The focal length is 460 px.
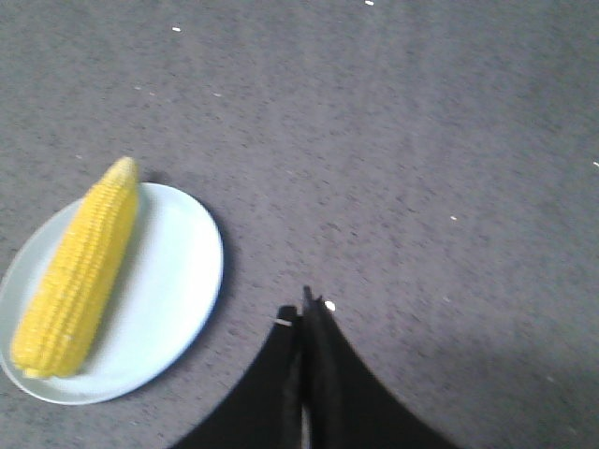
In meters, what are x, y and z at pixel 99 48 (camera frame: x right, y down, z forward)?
(-0.234, -0.196, 0.552)

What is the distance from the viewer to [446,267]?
0.348 metres

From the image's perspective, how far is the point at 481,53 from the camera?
0.450 metres

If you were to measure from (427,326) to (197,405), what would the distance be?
0.563 feet

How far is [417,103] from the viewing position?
1.416 ft

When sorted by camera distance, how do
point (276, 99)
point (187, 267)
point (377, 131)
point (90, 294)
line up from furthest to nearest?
point (276, 99) → point (377, 131) → point (187, 267) → point (90, 294)

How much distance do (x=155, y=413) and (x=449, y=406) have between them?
20.1 centimetres

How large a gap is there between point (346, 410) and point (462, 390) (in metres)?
0.269

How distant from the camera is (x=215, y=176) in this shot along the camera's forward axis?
0.427 m

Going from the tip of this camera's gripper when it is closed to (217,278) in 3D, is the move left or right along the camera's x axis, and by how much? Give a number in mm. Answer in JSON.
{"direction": "left", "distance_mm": 64}

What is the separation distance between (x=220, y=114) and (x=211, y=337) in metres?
0.225

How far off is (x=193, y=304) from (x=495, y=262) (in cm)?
23.0

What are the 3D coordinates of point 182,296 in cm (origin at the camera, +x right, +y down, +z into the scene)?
(-9.0, 6.6, 36.6)

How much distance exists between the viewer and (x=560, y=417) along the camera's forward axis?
0.288 m

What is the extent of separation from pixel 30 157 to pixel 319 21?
0.338 m

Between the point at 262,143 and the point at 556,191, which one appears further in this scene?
the point at 262,143

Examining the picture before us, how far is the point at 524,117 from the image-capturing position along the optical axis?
404mm

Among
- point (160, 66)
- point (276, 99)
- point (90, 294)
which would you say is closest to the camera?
point (90, 294)

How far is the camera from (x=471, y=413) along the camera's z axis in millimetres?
297

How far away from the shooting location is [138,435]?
1.055 ft

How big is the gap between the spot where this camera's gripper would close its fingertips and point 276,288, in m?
0.247

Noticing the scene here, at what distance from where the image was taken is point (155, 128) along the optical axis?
47.0 cm

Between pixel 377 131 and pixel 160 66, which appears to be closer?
pixel 377 131

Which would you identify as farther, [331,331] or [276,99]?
[276,99]

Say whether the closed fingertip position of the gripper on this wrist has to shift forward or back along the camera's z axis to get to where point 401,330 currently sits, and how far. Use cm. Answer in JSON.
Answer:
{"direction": "forward", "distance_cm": 21.3}

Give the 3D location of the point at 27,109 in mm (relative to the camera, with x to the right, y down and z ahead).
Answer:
(-299, -115, 516)

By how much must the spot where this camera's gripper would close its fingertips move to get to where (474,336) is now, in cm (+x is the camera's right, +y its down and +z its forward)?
(11.9, 5.3, 20.4)
